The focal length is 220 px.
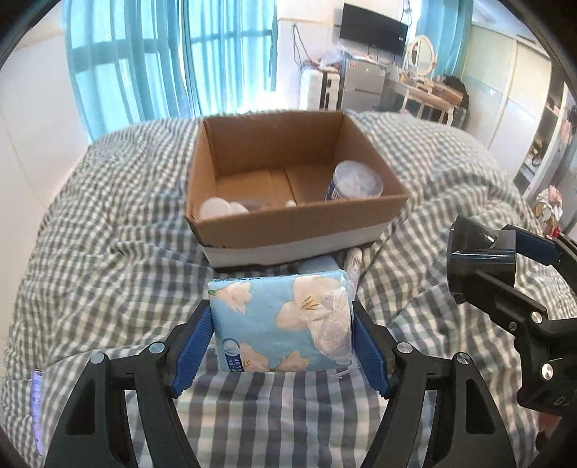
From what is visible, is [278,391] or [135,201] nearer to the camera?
[278,391]

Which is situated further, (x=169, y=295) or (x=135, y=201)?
(x=135, y=201)

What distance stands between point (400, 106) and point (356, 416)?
2397 mm

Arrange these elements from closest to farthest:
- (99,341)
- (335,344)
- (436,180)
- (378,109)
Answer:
(335,344) → (99,341) → (436,180) → (378,109)

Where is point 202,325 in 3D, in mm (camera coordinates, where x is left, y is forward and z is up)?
(35, 93, -37)

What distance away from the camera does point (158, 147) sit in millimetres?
405

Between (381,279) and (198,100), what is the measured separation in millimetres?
2407

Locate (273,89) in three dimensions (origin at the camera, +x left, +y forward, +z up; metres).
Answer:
(0.060, 1.844, 1.600)

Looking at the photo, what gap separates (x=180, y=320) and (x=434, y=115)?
225.7 centimetres

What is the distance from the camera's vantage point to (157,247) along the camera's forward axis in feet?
0.811

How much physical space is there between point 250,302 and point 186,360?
42 millimetres

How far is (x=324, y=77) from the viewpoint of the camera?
1405 mm

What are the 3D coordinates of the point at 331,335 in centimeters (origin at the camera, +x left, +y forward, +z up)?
(-2.4, 9.6, -4.2)

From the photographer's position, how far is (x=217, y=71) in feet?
5.326

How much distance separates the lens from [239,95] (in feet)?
6.203

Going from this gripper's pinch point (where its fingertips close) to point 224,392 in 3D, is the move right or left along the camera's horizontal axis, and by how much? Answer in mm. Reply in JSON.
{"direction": "left", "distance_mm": 41}

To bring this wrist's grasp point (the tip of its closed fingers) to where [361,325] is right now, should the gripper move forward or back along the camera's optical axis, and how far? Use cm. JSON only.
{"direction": "back", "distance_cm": 4.0}

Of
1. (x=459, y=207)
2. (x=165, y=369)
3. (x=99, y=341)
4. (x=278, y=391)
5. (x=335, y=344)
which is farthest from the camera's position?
(x=459, y=207)

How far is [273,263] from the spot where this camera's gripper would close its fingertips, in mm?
119

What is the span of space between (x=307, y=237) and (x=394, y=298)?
0.398ft

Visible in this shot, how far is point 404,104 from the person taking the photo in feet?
4.957

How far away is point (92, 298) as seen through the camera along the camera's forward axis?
18.9 centimetres

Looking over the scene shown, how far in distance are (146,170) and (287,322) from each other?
1.353 ft

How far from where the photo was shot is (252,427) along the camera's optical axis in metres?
0.113

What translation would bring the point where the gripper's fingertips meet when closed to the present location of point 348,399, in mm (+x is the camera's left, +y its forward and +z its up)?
(-53, 3, -82)

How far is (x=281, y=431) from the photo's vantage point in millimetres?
112

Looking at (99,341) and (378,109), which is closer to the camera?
(99,341)
